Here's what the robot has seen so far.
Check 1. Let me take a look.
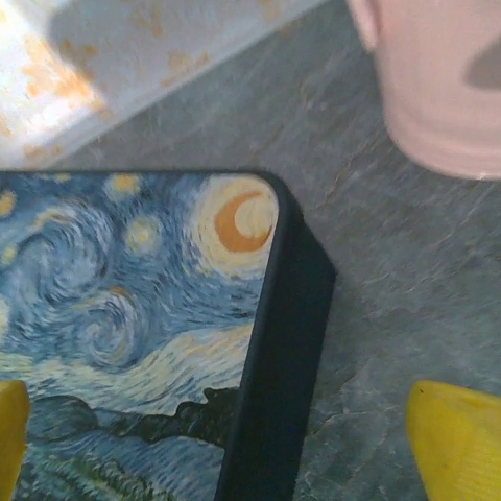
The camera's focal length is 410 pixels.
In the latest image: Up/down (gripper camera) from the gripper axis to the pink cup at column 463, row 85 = up
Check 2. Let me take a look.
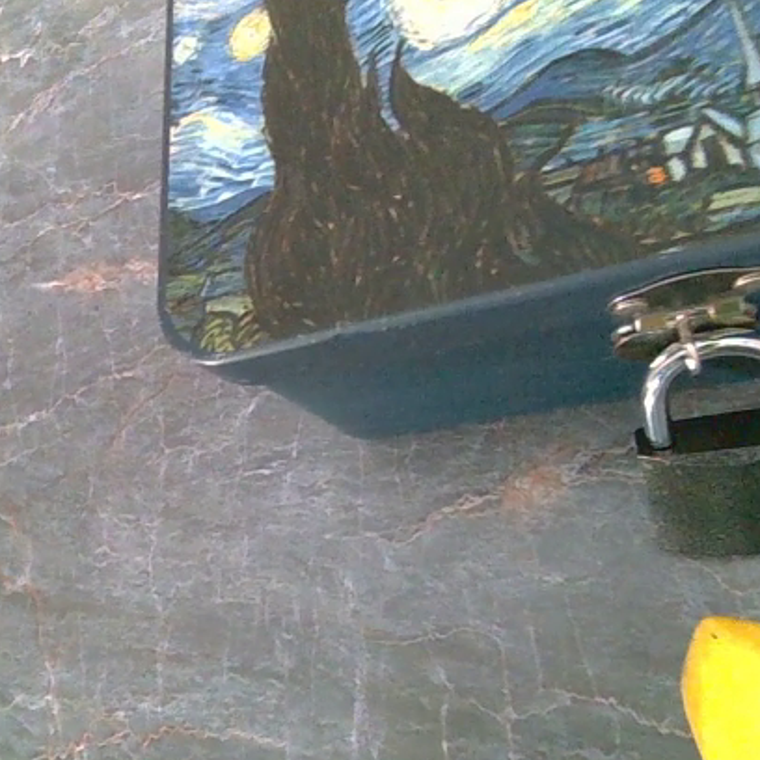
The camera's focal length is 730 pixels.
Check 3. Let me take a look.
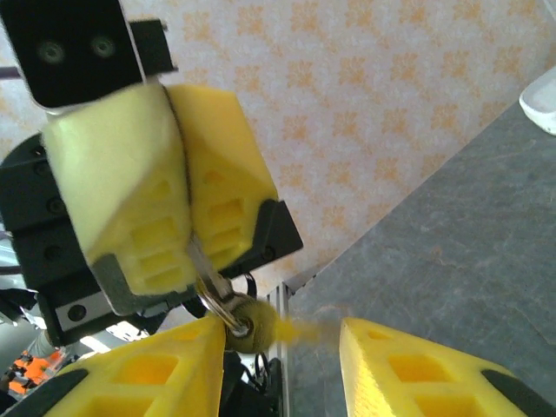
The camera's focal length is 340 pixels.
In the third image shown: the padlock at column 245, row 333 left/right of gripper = left
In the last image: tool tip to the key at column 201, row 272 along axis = 0.008 meters
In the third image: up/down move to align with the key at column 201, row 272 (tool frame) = up: 0.015 meters
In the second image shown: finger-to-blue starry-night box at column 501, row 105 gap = 0.086 meters
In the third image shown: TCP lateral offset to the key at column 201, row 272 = left: 0.023 meters
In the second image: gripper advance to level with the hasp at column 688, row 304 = 0.034 meters
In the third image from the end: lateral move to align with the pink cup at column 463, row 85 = right: 0.077 meters
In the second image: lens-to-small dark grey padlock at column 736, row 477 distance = 0.130 meters
